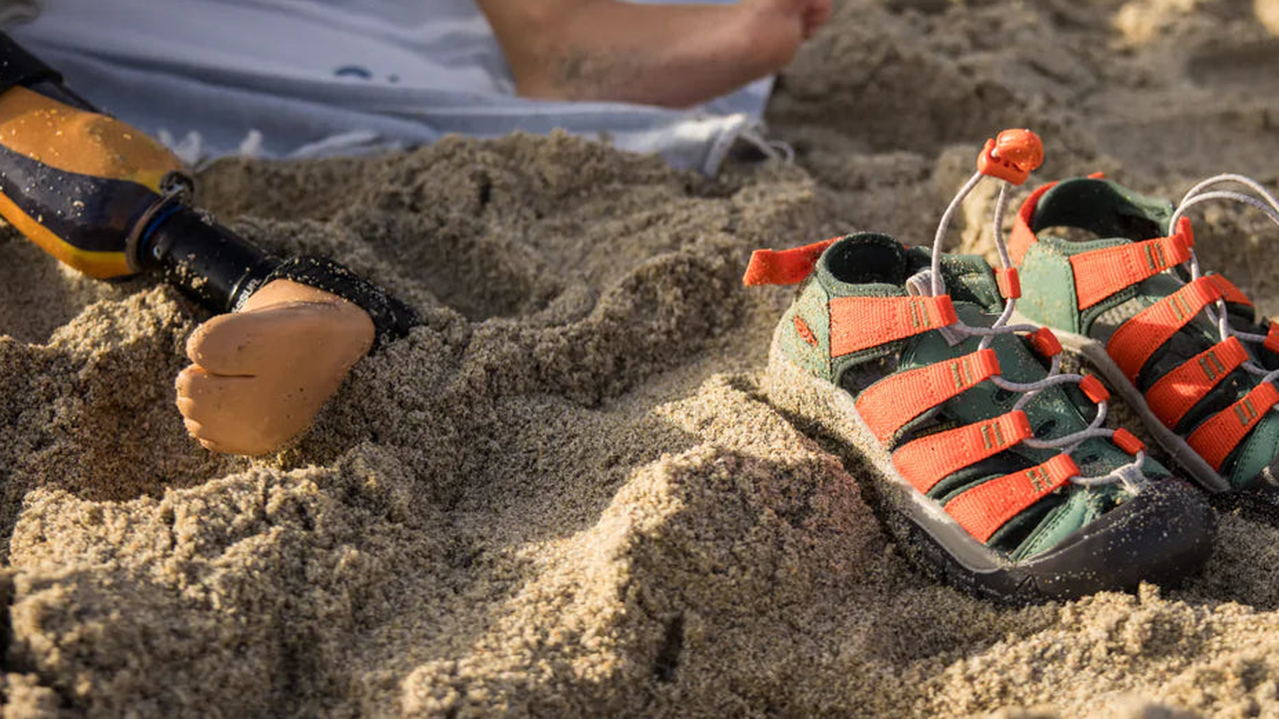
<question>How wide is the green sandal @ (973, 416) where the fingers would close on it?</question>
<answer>8.9 cm</answer>
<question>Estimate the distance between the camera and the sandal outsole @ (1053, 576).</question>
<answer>69.3 cm</answer>
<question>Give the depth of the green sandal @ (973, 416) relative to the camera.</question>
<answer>73.9 cm</answer>
